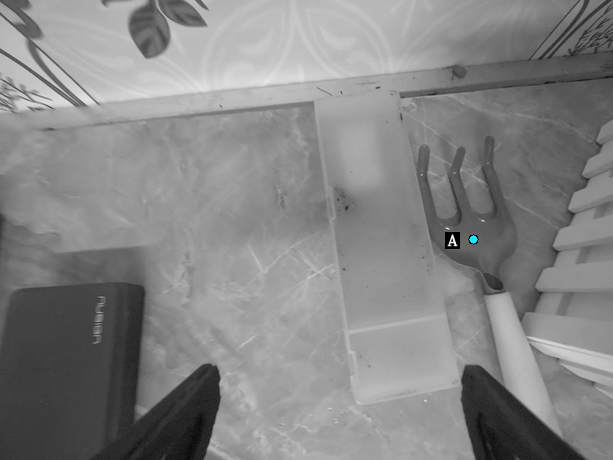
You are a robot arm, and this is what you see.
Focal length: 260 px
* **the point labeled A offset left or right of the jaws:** right 11.2 cm
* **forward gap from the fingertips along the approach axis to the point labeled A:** 12.0 cm
